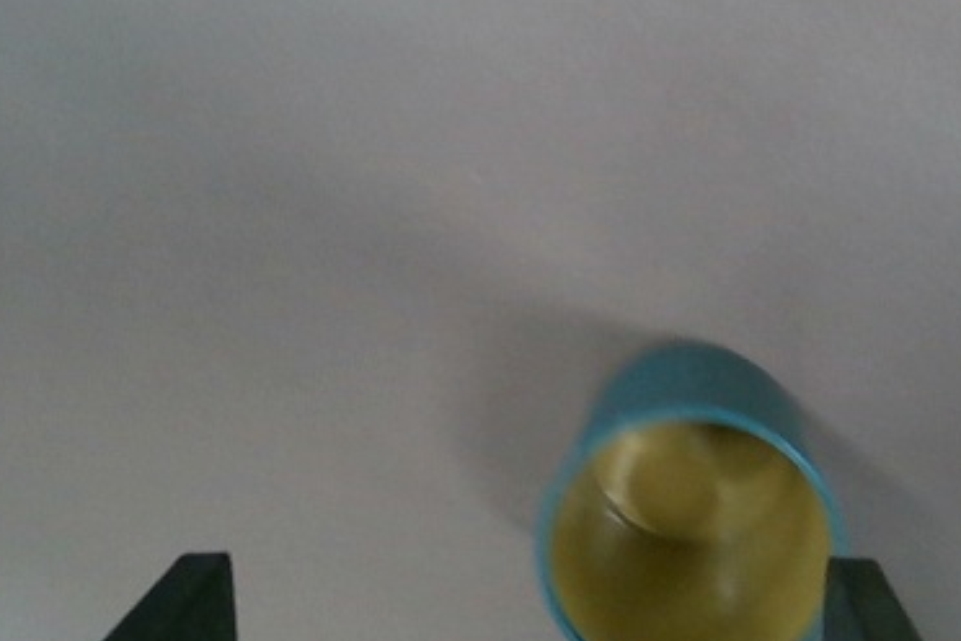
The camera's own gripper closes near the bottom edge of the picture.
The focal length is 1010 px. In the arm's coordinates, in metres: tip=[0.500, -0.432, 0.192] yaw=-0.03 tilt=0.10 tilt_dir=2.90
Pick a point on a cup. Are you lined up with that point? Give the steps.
Cup: at (688, 544)
Where the gripper would land: (617, 373)
Offset right in the picture: about 0.024 m
Offset up in the picture: about -0.064 m
Picture right, in the arm's axes = (cos(yaw), sin(yaw)) = (cos(-0.03), sin(-0.03)) = (1.000, -0.030)
Picture up, in the arm's axes = (-sin(yaw), cos(yaw)) = (0.030, 1.000)
Move = offset right * picture right + offset up * picture up = 0.024 * (1.000, -0.030) + (-0.064) * (0.030, 1.000) = (0.022, -0.065) m
New position = tip + move = (0.500, -0.432) + (0.022, -0.065) = (0.522, -0.497) m
Distance to move = sqrt(0.022^2 + (-0.065)^2) = 0.069 m
Lined up (within 0.02 m)? 0.069 >= 0.02, so no
